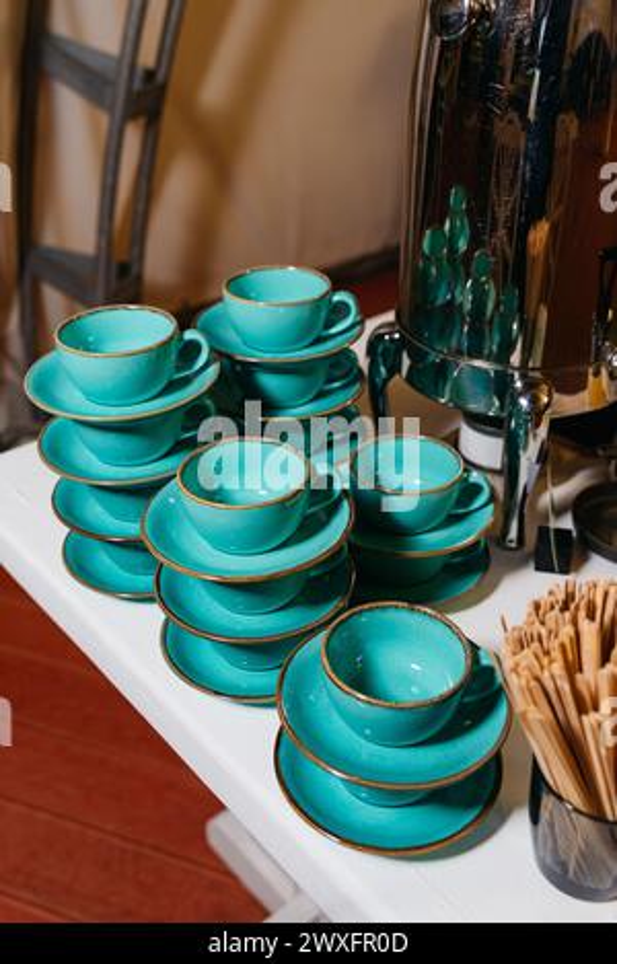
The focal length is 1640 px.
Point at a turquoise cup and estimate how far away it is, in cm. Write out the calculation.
Location: (128, 352)
Edge pixels: (58, 350), (208, 352)
Size in pixels = sqrt((208 - 58)^2 + (352 - 350)^2) = 150 px
Actual size: about 11.6 cm
Depth = focal length * actual size / size in pixels = 1640 * 11.6 / 150 = 126.8 cm
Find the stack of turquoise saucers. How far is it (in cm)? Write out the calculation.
Location: (118, 432)
Edge pixels: (99, 590), (132, 307)
Size in pixels = sqrt((132 - 99)^2 + (590 - 307)^2) = 285 px
Actual size: about 22.2 cm
Depth = focal length * actual size / size in pixels = 1640 * 22.2 / 285 = 127.7 cm
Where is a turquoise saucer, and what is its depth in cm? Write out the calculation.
Location: (389, 761)
Edge pixels: (280, 716), (502, 745)
Size in pixels = sqrt((502 - 280)^2 + (745 - 716)^2) = 224 px
Actual size: about 14.6 cm
Depth = focal length * actual size / size in pixels = 1640 * 14.6 / 224 = 106.9 cm
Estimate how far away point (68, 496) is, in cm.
130.6
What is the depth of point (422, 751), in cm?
106.8
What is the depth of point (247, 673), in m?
1.170
